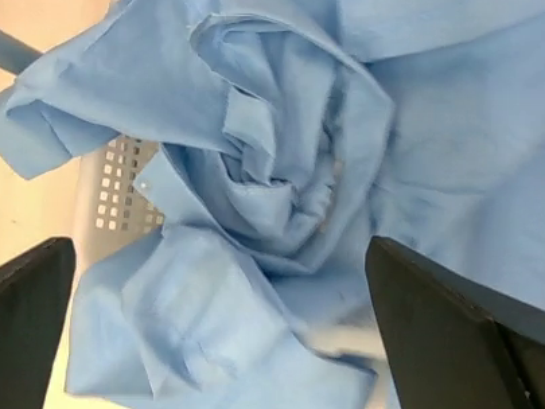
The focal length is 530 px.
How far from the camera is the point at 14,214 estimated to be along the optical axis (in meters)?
0.51

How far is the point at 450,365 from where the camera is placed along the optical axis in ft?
0.33

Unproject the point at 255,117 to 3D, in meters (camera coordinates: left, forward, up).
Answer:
(0.011, 0.326, 0.054)

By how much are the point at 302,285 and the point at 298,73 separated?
0.13 metres

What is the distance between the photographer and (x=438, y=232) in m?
0.31

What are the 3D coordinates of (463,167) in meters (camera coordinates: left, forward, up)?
(-0.107, 0.307, 0.021)

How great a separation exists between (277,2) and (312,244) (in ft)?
0.49

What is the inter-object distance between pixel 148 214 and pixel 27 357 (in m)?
0.34

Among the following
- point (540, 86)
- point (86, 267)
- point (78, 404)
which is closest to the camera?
point (540, 86)

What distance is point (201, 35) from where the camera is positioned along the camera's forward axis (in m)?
0.31

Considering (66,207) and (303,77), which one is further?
(66,207)

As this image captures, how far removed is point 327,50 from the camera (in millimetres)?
313

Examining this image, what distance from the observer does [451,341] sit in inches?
3.97

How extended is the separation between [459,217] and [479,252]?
0.075ft

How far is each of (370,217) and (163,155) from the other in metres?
0.14

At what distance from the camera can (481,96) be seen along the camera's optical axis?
1.019 ft

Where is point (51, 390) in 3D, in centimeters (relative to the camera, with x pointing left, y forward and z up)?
(20.6, 48.0, -17.4)

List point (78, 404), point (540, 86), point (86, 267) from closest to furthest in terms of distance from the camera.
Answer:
point (540, 86) → point (86, 267) → point (78, 404)

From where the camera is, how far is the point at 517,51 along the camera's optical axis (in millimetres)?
300

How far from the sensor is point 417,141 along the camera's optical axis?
321 mm

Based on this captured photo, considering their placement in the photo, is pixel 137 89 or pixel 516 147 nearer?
pixel 516 147

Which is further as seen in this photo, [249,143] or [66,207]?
[66,207]

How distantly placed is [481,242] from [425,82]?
0.321ft
